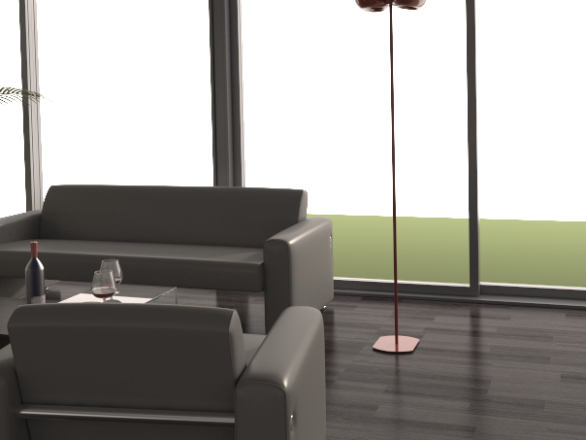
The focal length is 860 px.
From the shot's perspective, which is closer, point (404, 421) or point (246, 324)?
point (404, 421)

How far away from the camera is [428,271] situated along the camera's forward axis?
6205mm

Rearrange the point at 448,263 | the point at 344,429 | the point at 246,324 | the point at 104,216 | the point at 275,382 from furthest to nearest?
the point at 448,263 → the point at 104,216 → the point at 246,324 → the point at 344,429 → the point at 275,382

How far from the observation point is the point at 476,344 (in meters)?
4.47

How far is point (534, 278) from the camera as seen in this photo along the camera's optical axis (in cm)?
593

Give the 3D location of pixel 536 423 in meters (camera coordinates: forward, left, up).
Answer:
(3.45, -0.94, -0.78)

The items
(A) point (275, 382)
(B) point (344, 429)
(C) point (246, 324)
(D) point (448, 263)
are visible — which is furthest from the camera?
(D) point (448, 263)

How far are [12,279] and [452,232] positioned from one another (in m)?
3.99

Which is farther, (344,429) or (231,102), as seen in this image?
(231,102)

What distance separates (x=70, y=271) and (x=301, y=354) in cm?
257

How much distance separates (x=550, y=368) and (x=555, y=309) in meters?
1.10

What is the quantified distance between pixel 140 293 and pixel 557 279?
120 inches

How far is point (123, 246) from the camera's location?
5.08m

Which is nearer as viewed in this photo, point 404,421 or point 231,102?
point 404,421

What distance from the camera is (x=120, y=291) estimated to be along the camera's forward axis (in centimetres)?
421

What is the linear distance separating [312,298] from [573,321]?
1.44 meters

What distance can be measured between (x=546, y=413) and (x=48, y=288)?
3.56 meters

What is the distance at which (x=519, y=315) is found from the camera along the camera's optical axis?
16.4 feet

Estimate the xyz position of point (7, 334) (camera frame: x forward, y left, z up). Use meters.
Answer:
(3.87, 1.27, -0.51)

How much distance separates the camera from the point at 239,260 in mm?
4572

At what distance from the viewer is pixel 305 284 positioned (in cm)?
471

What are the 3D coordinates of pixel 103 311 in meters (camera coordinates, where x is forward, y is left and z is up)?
(2.41, 0.53, -0.25)

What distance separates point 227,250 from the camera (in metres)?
4.91
